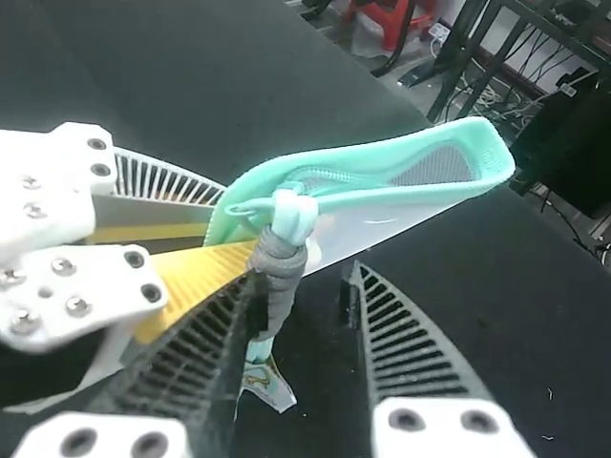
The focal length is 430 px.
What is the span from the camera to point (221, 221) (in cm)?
17.2

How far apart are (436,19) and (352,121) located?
180.1cm

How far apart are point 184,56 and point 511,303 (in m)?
0.435

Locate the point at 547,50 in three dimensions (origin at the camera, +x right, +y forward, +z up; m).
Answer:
(0.922, 1.618, 0.643)

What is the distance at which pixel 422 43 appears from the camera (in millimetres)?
2125

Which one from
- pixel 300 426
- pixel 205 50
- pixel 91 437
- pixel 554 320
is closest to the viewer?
pixel 91 437

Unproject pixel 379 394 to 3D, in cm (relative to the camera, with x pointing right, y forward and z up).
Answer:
(1.6, 8.7, -3.5)

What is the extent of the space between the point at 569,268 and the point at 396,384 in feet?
1.381

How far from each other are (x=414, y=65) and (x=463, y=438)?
2.113 meters

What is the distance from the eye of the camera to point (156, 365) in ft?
0.303

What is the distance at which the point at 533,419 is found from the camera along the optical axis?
329mm

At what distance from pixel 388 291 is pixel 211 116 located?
377mm

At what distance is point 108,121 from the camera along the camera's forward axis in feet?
1.379

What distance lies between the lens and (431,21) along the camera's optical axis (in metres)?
1.994

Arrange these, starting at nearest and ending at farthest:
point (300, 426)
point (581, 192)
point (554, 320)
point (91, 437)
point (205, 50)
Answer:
point (91, 437)
point (300, 426)
point (554, 320)
point (205, 50)
point (581, 192)

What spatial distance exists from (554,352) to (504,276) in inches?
2.96

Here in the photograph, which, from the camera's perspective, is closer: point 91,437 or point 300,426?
point 91,437

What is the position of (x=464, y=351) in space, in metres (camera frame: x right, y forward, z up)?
(0.133, 0.352, -0.104)

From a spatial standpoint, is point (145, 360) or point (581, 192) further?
point (581, 192)

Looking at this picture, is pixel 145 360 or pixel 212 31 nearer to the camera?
pixel 145 360

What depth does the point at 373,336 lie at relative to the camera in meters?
0.103

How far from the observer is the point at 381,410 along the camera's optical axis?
8.1cm

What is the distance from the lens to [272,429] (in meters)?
0.285
